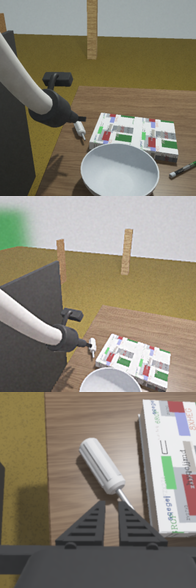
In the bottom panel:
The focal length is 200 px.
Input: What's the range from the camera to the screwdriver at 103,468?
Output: The distance between the lens and the screwdriver at 103,468 is 0.208 m.
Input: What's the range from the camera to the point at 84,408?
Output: The distance between the lens and the point at 84,408 is 0.270 m.
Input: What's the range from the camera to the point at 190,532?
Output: The distance between the lens and the point at 190,532 is 0.186 m.
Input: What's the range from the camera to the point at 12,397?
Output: The distance between the lens and the point at 12,397 is 1.063 m.
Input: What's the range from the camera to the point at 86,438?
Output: The distance between the lens and the point at 86,438 is 0.252 m.
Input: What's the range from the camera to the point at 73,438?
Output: The distance between the lens and the point at 73,438 is 0.251 m.
